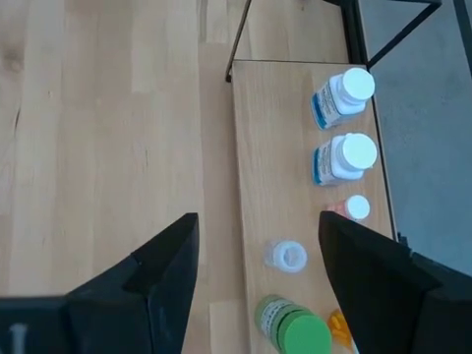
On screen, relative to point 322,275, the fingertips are higher.
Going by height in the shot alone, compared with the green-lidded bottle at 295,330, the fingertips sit higher.
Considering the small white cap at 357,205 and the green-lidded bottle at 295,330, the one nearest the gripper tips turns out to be the green-lidded bottle.
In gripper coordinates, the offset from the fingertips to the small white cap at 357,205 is 13.3 cm to the right, 9.6 cm down and 21.7 cm forward.
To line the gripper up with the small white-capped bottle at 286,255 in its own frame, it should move 5.2 cm to the right and 13.9 cm down.
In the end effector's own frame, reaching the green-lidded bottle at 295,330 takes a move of 5.0 cm to the right, 17.1 cm down and 11.7 cm forward.
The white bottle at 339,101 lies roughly 29.8 cm from the fingertips.
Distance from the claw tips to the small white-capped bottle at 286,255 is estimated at 23.8 cm.
